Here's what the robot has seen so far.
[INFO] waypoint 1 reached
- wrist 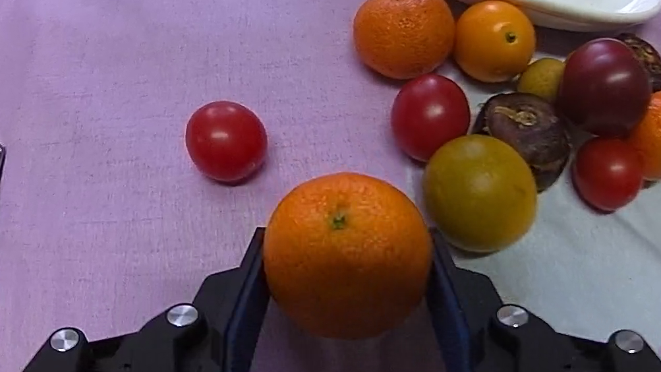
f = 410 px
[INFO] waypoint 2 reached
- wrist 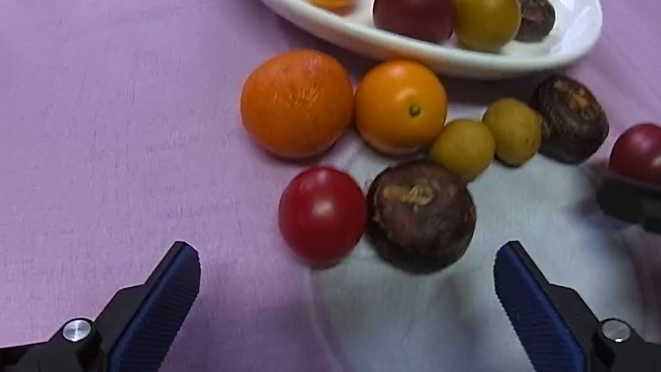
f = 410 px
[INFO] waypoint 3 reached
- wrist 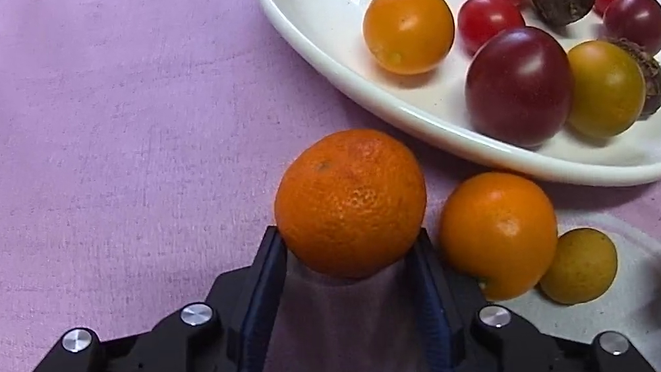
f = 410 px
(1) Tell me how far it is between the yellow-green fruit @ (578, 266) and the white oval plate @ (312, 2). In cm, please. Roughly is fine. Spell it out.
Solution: Sixteen centimetres.
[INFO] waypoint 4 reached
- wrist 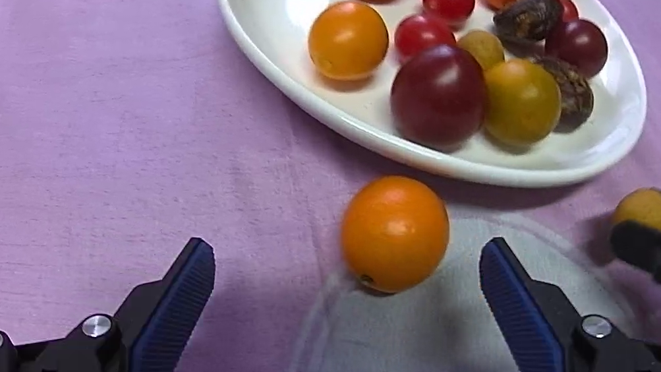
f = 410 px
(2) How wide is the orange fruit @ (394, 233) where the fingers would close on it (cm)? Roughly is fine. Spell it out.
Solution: Four centimetres.
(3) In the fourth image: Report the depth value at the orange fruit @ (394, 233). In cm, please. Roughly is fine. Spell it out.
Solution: Twelve centimetres.
